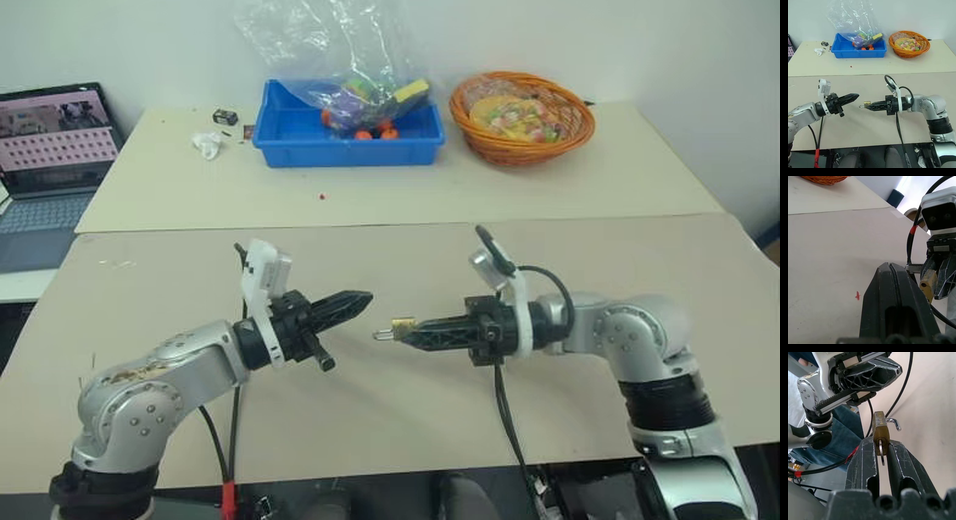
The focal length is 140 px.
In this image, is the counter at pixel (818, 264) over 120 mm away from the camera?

Yes

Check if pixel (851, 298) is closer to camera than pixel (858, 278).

Yes

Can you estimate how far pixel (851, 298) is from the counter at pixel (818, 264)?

76 mm

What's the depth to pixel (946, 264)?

141 mm

